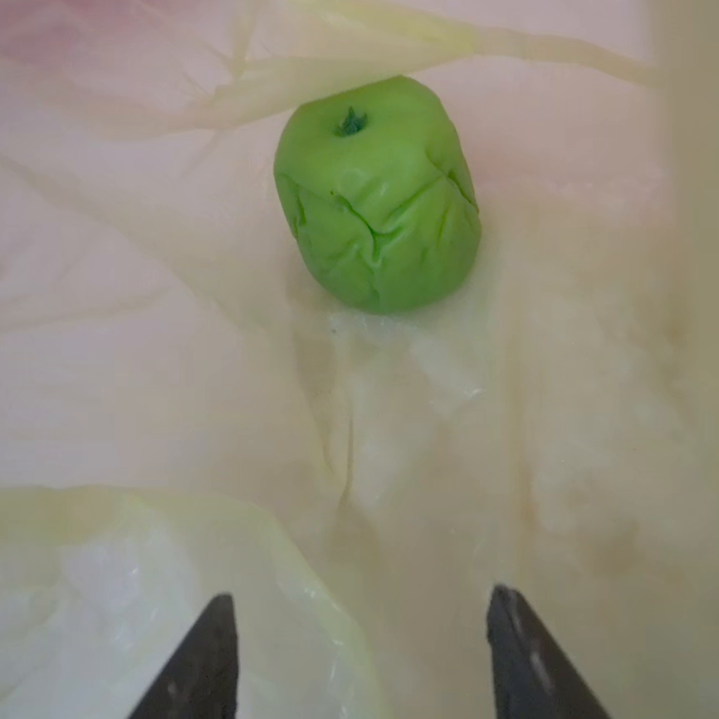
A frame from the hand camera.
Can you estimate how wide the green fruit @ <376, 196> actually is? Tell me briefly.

It's about 6.6 cm across.

